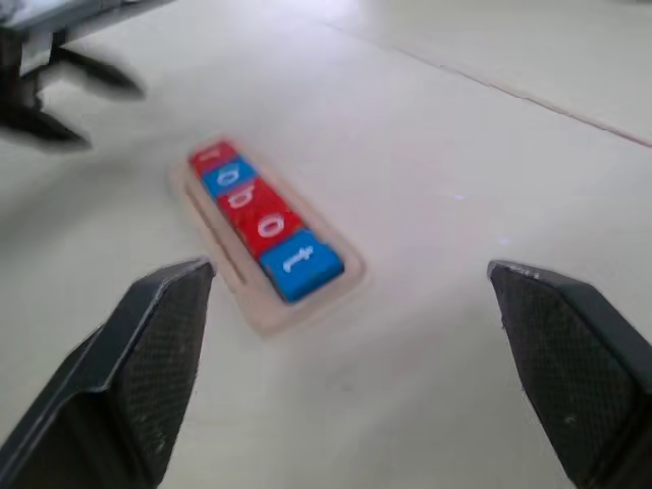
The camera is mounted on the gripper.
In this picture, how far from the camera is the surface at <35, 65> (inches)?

Around 11.0in

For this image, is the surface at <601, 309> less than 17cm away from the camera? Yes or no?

Yes

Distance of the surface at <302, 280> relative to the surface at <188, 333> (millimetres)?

Around 107mm

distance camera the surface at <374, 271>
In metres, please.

Around 0.185m

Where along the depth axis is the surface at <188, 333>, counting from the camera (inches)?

Around 3.2in

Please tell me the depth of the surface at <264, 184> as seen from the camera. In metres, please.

Around 0.241m

